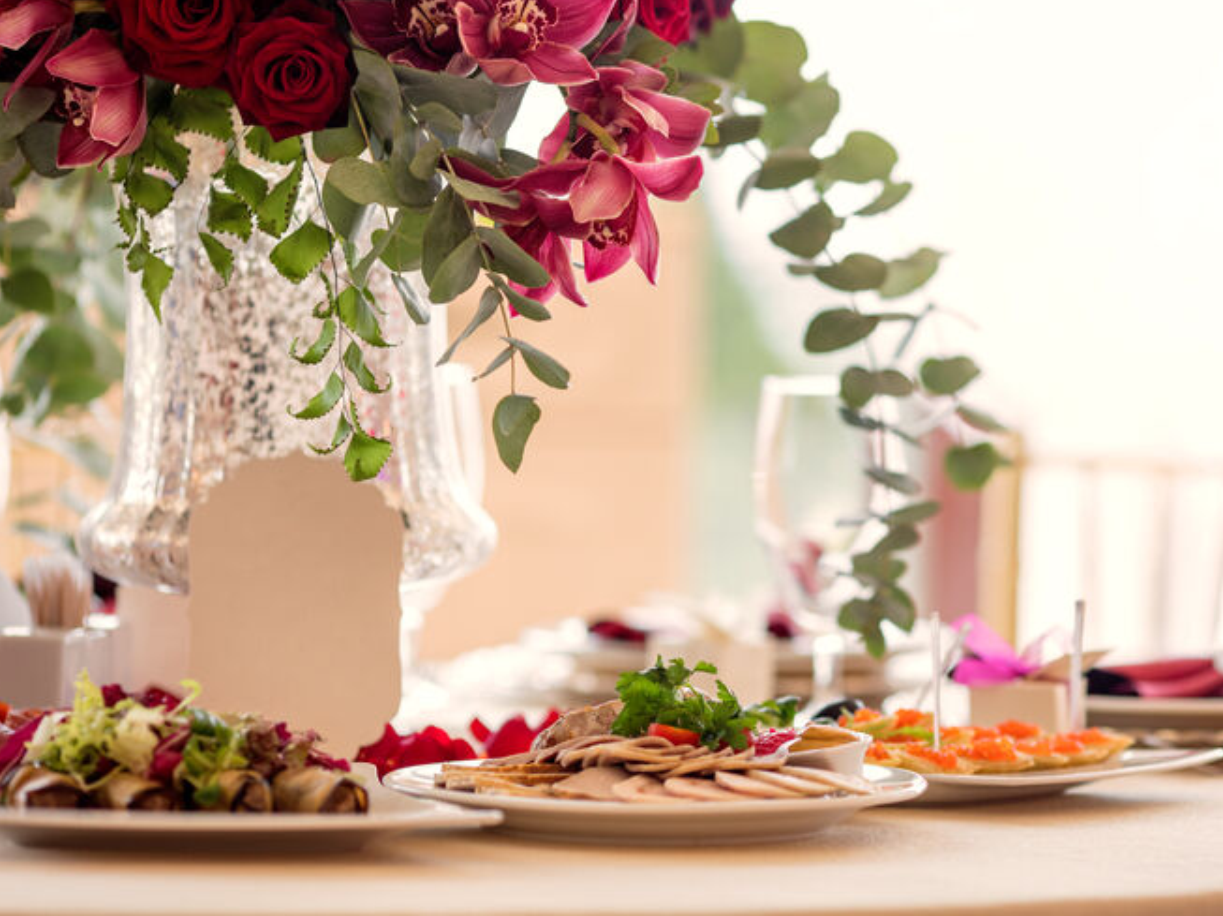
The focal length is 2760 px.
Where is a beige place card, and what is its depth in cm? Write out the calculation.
Position in the image: (296, 600)
Opposite edges: (270, 461), (330, 750)
Size in the image = √((330 - 270)² + (750 - 461)²) = 295 px
True size ≈ 16.2 cm
Distance = focal length · true size / size in the image = 2760 · 16.2 / 295 = 151.6 cm
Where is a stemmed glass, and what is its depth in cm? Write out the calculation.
Position in the image: (817, 508)
Opposite edges: (813, 377), (825, 699)
Size in the image = √((825 - 813)² + (699 - 377)²) = 322 px
True size ≈ 22.8 cm
Distance = focal length · true size / size in the image = 2760 · 22.8 / 322 = 195.4 cm
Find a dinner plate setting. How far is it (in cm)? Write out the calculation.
Position in the image: (665, 815)
Opposite edges: (384, 782), (916, 797)
Size in the image = √((916 - 384)² + (797 - 782)²) = 532 px
True size ≈ 24.9 cm
Distance = focal length · true size / size in the image = 2760 · 24.9 / 532 = 129.2 cm
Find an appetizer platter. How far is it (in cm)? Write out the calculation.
Position in the image: (671, 768)
Opposite edges: (386, 780), (911, 772)
Size in the image = √((911 - 386)² + (780 - 772)²) = 525 px
True size ≈ 25.2 cm
Distance = focal length · true size / size in the image = 2760 · 25.2 / 525 = 132.5 cm
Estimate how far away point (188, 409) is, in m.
1.58
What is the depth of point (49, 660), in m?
1.69
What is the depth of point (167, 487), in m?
1.58
